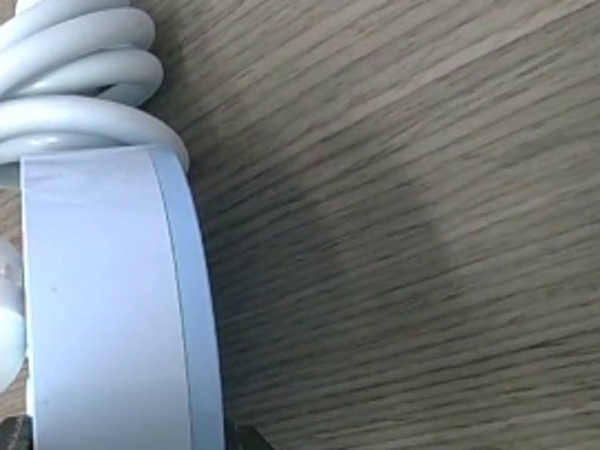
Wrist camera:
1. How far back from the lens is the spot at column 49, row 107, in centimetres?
Roughly 16.9 centimetres.
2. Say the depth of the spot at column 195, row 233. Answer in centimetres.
It's 13.4 centimetres away.
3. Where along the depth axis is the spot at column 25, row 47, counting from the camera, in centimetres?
That's 17.1 centimetres.
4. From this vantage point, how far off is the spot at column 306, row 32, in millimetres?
Looks like 186 millimetres.
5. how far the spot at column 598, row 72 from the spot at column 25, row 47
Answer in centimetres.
10.4 centimetres or so.
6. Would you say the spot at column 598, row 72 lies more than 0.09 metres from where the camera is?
yep
